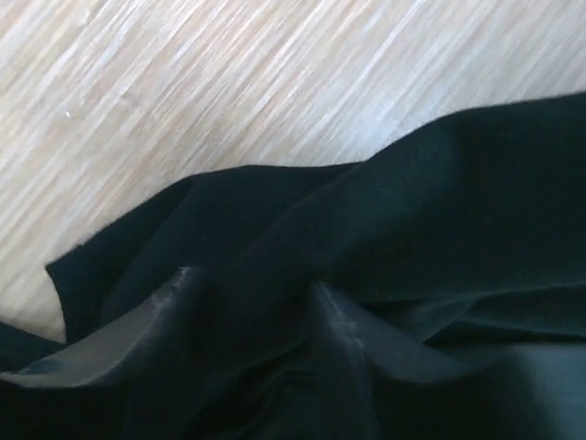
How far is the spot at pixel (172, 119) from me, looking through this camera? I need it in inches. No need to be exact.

7 inches

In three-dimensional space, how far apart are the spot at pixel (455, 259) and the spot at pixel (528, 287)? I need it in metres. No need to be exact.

0.03 metres

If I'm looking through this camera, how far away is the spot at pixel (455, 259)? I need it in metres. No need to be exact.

0.15 metres

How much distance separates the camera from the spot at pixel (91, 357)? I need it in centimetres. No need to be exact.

7 centimetres

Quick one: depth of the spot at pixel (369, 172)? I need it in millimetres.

152 millimetres

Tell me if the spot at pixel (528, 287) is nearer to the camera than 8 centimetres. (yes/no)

no

